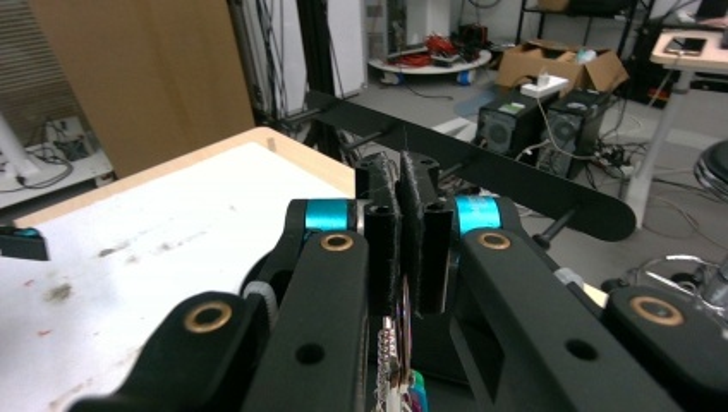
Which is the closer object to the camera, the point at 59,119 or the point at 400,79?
the point at 59,119

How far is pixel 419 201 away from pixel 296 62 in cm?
202.7

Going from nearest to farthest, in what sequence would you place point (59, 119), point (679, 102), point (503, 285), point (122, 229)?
1. point (503, 285)
2. point (122, 229)
3. point (679, 102)
4. point (59, 119)

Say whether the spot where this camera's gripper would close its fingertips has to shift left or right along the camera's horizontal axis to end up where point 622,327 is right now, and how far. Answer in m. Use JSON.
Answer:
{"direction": "right", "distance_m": 0.031}

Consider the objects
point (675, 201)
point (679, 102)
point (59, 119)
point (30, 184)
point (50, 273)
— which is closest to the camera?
point (50, 273)

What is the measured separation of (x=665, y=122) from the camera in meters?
1.337

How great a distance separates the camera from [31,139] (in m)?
1.975

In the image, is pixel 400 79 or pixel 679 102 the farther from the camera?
pixel 400 79

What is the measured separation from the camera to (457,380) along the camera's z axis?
293 millimetres

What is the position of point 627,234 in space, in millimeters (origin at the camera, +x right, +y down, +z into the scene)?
(124, 14, 175)

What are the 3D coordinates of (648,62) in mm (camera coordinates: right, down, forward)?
(1673, -840, 2178)

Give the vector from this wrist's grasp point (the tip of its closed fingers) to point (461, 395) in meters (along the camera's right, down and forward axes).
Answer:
(0.068, 0.143, 0.179)

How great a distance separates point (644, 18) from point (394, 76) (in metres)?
1.574

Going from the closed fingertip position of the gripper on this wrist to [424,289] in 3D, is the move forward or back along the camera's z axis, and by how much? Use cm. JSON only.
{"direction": "back", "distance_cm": 2.2}

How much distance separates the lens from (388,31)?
9.087 ft

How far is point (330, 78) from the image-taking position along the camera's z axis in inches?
56.06

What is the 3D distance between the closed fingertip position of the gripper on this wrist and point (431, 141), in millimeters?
140

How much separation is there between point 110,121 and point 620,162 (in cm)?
228.6

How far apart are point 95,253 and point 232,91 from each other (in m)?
1.565

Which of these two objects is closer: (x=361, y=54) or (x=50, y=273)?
(x=50, y=273)

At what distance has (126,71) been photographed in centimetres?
156.5

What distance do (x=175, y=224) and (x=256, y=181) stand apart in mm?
132

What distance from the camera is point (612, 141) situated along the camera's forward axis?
189.2 centimetres

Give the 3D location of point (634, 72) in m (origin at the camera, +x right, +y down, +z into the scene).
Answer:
(1.648, -0.807, 2.254)

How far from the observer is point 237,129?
195.4 cm

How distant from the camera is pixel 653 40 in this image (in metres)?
2.152

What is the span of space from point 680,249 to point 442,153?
1.512 metres
